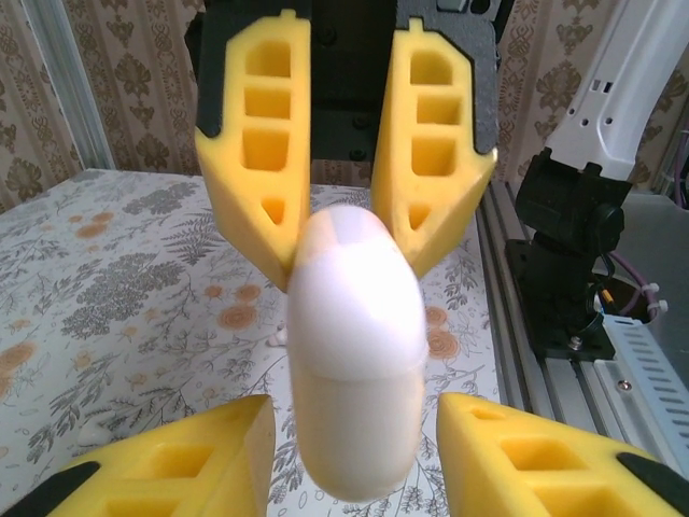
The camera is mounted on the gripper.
the point at column 486, row 364 z-depth: 37.4 cm
the point at column 568, row 78 z-depth: 61.8 cm
the point at column 27, row 352 z-depth: 38.9 cm
the point at column 68, row 256 z-depth: 52.7 cm
the point at column 591, row 213 z-depth: 36.1 cm
the point at column 130, row 150 z-depth: 80.7 cm
